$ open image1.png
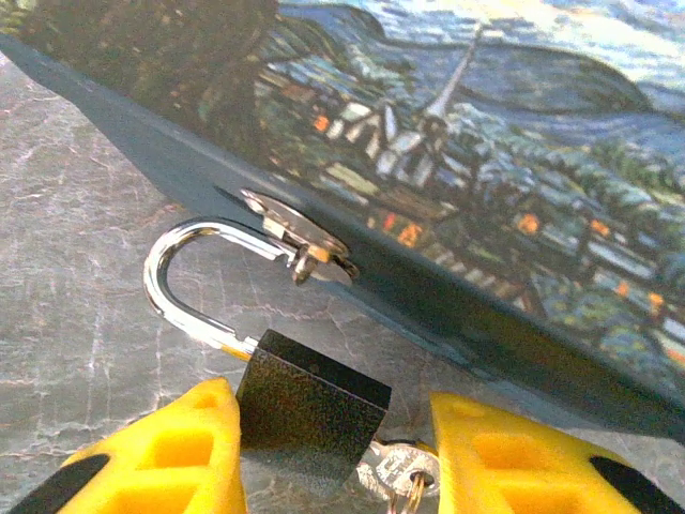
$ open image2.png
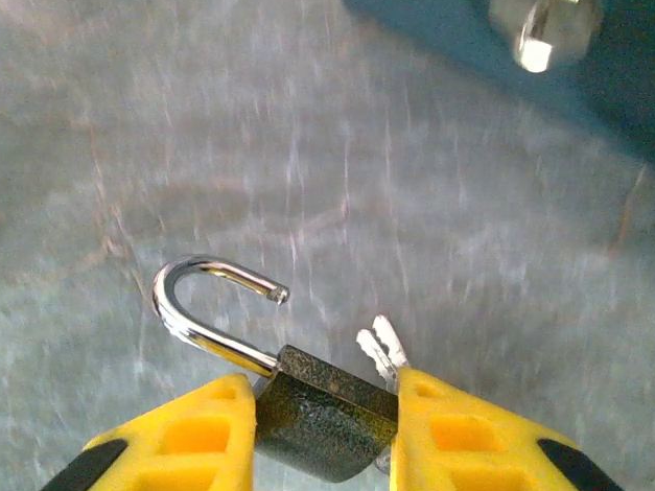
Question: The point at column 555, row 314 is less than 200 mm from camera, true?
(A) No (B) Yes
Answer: B

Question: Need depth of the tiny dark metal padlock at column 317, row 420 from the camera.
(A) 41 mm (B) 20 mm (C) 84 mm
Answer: C

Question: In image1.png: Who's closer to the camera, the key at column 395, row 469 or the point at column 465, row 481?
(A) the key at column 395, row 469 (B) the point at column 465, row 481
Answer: B

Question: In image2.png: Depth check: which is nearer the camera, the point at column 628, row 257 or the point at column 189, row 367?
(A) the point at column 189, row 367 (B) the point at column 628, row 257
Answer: B

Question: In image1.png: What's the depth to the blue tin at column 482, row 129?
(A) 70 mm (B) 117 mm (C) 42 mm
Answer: A

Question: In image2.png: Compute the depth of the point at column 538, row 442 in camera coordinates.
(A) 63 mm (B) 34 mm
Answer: A

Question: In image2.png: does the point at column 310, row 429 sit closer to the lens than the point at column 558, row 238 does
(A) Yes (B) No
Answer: A

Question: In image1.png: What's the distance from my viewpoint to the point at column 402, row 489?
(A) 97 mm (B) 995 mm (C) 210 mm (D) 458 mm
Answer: A

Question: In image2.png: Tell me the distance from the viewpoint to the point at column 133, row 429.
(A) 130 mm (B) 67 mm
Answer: B

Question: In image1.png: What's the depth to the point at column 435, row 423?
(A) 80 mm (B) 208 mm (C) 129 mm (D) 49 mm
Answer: A

